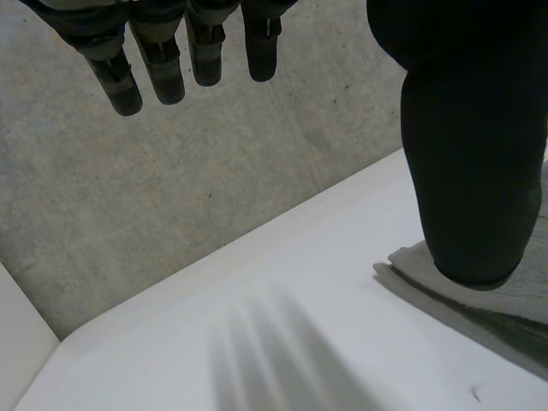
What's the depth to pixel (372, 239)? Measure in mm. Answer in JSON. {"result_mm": 394}
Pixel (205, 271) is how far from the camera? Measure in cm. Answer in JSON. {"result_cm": 56.3}
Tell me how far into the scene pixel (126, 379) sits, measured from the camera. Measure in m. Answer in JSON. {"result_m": 0.355}
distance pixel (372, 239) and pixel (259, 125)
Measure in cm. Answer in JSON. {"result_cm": 35.0}
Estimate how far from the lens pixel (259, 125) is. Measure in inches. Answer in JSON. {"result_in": 25.4}
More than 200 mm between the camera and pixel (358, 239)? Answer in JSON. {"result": true}
